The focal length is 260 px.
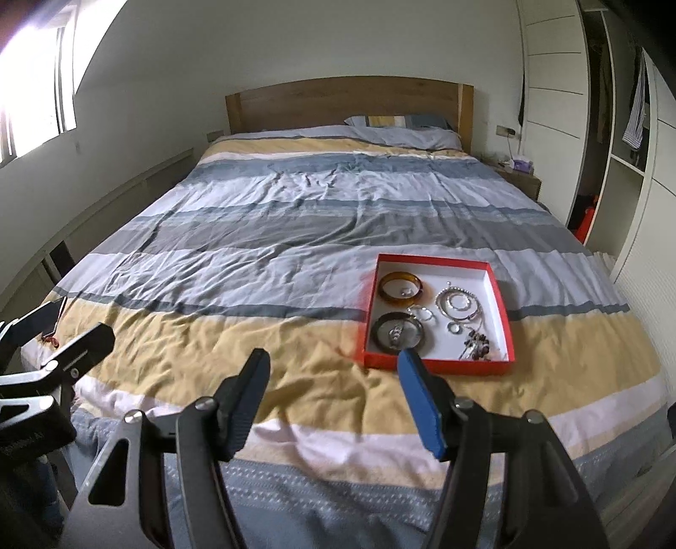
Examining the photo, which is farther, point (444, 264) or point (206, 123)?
point (206, 123)

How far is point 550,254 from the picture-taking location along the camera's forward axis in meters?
0.459

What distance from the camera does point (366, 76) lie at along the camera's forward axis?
137.2 cm

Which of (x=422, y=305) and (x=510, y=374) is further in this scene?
(x=422, y=305)

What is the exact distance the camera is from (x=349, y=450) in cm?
22.4

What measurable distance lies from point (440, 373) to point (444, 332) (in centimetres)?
7.8

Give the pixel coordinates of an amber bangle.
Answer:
[402,287]

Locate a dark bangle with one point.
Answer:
(399, 332)

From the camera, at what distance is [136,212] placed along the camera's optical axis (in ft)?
4.497

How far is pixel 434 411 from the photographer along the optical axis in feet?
0.233

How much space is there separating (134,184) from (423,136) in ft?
6.422

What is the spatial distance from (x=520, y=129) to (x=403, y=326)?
2174 millimetres

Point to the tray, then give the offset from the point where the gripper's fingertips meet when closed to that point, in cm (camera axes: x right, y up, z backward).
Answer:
[440,364], offset (12.7, -6.1, -15.7)

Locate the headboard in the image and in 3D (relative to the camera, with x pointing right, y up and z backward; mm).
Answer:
(347, 101), at (90, 1292, -1507)

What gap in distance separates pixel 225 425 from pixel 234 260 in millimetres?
506

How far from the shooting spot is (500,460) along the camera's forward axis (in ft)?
0.627

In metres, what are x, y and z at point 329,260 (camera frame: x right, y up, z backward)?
(-0.009, 0.046, -0.505)

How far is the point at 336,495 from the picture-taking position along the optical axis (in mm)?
188

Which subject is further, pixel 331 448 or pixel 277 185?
pixel 277 185

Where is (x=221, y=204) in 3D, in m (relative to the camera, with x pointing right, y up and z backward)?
(-0.384, 0.274, -0.796)

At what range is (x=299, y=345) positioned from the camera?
34.8 cm

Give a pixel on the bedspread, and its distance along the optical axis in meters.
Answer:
(262, 237), 0.591 meters
